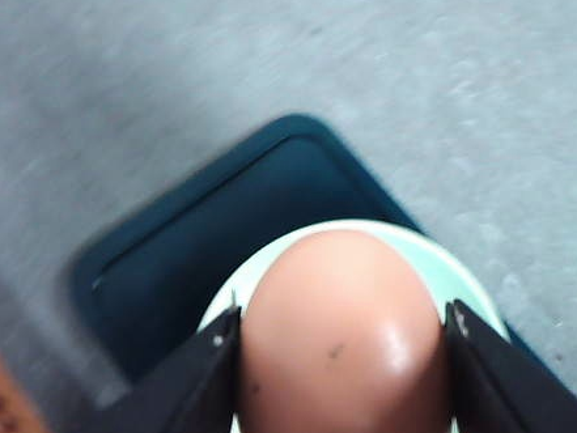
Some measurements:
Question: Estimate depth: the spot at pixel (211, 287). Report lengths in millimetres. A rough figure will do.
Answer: Somewhere near 320 mm.

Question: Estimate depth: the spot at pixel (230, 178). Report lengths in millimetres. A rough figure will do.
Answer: Somewhere near 338 mm.

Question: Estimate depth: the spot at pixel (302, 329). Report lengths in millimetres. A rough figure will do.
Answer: Somewhere near 102 mm.

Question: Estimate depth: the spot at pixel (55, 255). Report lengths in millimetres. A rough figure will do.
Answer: Somewhere near 325 mm.

